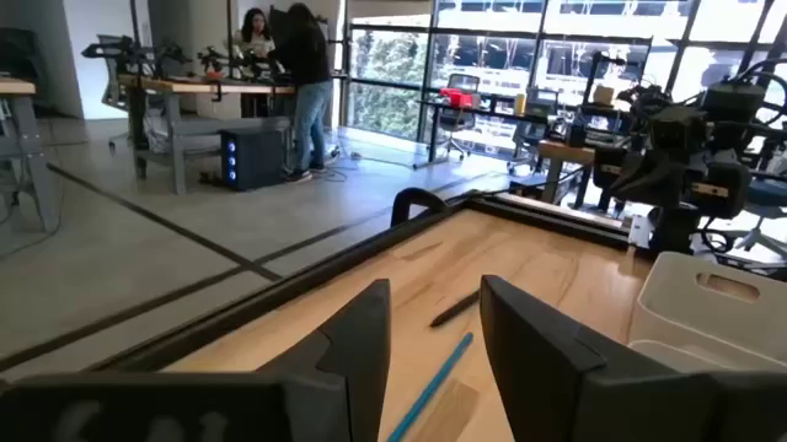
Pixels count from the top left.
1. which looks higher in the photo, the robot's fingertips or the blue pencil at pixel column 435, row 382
the robot's fingertips
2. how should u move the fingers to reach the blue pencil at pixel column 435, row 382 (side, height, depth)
2.2 centimeters right / 18.8 centimeters down / 17.9 centimeters forward
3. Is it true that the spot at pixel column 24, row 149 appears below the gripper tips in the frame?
no
